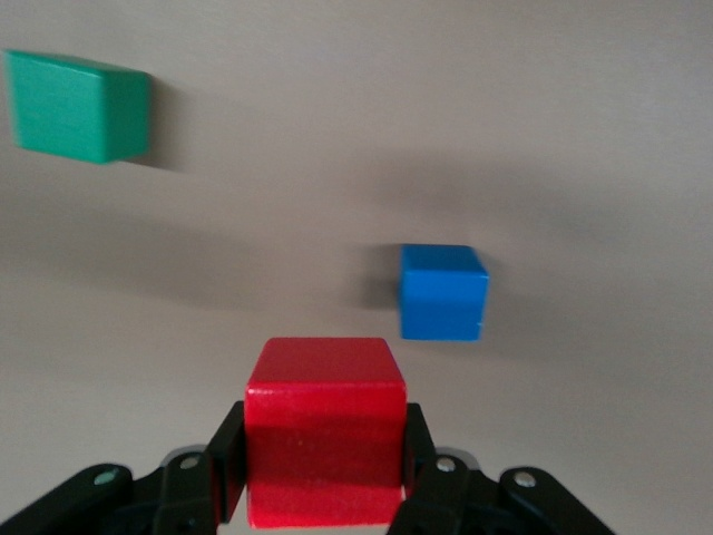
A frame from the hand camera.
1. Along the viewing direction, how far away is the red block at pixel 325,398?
12.9 centimetres
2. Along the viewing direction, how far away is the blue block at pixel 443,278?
25.5 centimetres
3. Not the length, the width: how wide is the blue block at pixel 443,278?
5.1 centimetres
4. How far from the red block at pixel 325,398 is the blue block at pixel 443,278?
14.3 centimetres
